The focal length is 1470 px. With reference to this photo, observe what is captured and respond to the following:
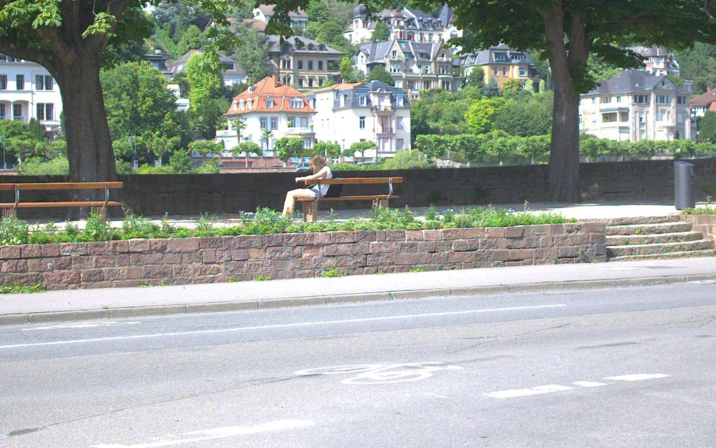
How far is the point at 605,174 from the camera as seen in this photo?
1457 inches

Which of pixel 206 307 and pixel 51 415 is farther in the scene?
pixel 206 307

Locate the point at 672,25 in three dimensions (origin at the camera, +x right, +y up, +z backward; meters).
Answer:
(7.58, 4.74, -35.40)

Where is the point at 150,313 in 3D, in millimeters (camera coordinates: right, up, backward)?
(-2525, -1076, -17787)

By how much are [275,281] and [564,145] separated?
14.2 meters

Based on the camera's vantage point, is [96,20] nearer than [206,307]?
No

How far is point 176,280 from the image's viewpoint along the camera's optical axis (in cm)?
2120

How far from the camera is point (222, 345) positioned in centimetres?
1322

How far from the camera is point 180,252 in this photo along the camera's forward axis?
2120 centimetres

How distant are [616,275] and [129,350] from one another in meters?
11.3

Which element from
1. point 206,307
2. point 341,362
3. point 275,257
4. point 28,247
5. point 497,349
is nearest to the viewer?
point 341,362

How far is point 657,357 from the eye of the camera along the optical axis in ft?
40.4

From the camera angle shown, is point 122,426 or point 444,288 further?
point 444,288

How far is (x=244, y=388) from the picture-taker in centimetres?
1062

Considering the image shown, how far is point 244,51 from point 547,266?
648 cm

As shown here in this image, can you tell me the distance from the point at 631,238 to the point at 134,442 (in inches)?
748

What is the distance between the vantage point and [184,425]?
30.2 feet

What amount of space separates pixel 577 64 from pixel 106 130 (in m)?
11.8

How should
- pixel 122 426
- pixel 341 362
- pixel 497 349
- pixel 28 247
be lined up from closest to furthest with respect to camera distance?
pixel 122 426
pixel 341 362
pixel 497 349
pixel 28 247

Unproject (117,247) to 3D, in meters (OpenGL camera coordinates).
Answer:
(-3.39, -0.32, -20.69)

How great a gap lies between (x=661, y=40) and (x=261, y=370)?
1108 inches

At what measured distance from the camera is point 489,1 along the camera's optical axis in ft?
127

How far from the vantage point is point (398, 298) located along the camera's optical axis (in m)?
19.7
